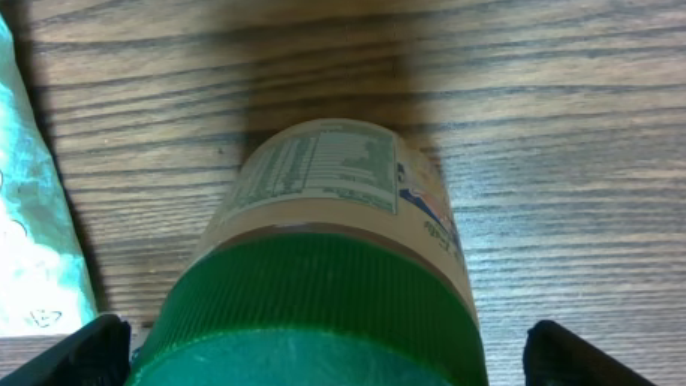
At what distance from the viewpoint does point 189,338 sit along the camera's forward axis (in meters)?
0.07

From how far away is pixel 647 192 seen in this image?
0.15 m

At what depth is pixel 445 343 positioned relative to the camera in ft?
0.24

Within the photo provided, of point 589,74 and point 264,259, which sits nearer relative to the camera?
point 264,259

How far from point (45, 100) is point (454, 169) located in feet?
0.41

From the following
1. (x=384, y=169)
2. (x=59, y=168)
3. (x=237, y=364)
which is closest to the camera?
(x=237, y=364)

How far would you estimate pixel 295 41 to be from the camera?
0.13 metres

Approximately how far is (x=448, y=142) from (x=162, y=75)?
0.281ft

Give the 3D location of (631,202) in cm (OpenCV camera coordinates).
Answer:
(8.8, 0.3, 14.8)

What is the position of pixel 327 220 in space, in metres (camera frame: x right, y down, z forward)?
(-0.003, 0.005, 0.086)

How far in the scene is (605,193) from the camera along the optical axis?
147 mm

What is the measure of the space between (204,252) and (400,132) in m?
0.07

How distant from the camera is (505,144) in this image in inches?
5.57

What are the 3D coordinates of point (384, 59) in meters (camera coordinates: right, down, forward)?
(0.011, -0.037, 0.132)

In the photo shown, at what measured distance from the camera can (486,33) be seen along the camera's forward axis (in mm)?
127

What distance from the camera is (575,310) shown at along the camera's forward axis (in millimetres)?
170

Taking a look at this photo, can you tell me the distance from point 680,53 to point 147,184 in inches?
6.28

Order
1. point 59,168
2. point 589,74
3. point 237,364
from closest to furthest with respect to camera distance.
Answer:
point 237,364
point 589,74
point 59,168

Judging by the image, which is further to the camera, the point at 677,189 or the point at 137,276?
the point at 137,276

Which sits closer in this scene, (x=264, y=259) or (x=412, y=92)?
(x=264, y=259)

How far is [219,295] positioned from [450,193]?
0.10 metres

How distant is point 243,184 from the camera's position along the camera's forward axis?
111 mm
